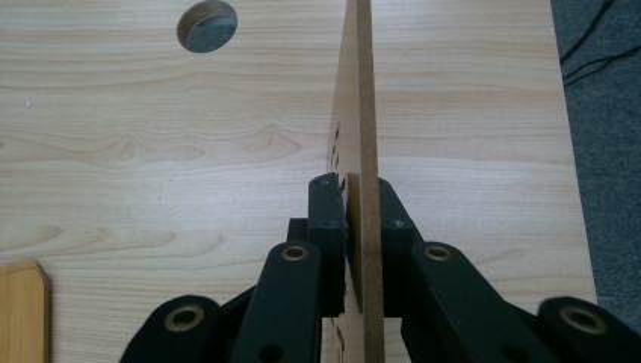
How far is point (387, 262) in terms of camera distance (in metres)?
0.08

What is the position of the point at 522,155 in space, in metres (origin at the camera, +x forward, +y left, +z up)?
(0.201, -0.124, 0.016)

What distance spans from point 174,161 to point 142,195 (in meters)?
0.03

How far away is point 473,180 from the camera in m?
0.20

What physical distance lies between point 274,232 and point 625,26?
1.18 m

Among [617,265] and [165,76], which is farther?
[617,265]

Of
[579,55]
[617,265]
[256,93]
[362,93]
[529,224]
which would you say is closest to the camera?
[362,93]

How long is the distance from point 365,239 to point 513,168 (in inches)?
6.63

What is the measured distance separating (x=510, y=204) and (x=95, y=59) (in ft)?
1.04

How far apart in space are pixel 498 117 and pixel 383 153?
0.08 meters

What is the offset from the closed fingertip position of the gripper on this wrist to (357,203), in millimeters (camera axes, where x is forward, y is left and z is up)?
(-34, 0, 1)

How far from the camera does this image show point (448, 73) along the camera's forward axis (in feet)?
0.72

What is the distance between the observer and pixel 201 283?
0.665 feet

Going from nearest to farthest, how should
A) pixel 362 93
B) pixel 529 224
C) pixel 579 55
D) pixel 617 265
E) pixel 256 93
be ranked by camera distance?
pixel 362 93 → pixel 529 224 → pixel 256 93 → pixel 617 265 → pixel 579 55

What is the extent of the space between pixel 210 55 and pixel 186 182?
99 mm

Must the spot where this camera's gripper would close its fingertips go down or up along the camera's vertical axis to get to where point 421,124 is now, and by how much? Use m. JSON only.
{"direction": "up", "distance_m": 0.043}

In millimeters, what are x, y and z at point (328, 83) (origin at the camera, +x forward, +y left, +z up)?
(229, -6, 68)

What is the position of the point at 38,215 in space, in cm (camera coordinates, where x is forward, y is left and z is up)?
(22.8, 19.7, -2.4)

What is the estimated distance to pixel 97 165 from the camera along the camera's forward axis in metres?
0.23

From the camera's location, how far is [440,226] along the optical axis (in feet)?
0.64

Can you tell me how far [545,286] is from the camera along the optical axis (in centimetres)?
18.1

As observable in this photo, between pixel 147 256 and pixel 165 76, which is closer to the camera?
pixel 147 256

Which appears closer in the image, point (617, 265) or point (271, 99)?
point (271, 99)

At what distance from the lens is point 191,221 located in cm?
21.4

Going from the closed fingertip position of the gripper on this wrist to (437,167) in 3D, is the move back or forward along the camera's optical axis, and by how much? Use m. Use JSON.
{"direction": "forward", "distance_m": 0.093}

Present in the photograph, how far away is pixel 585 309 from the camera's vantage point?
0.06 meters

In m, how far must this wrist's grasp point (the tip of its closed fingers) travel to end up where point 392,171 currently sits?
0.10
